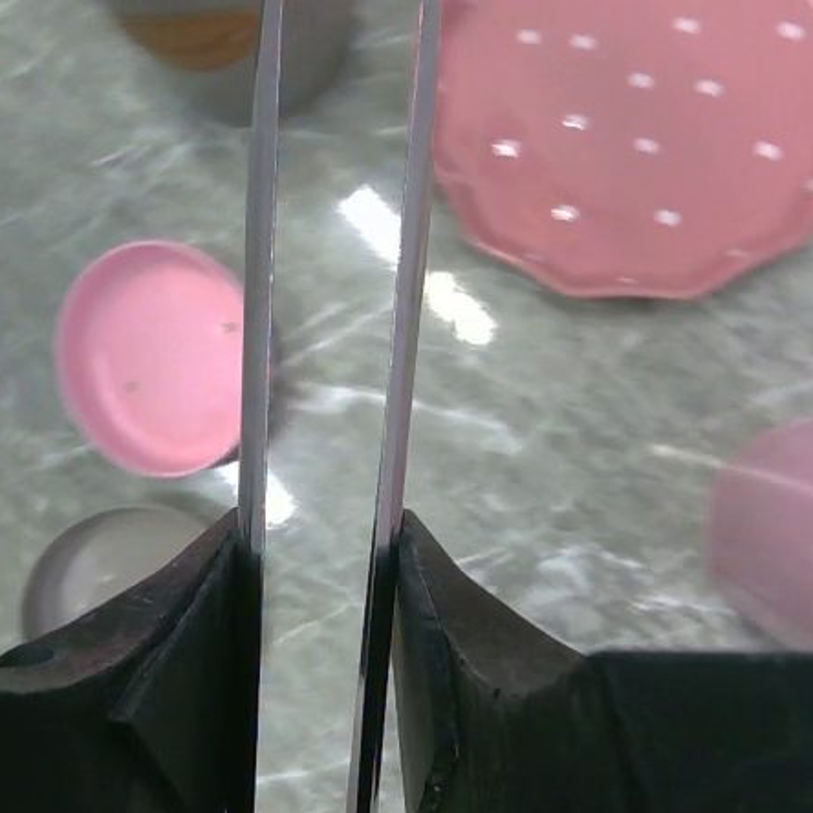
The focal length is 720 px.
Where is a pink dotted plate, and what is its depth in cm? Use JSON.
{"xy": [638, 147], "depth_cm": 32.4}
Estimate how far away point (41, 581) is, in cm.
35.3
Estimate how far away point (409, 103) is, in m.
0.349
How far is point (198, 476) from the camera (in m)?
0.373
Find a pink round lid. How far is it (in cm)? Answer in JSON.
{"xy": [151, 321], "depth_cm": 36.6}
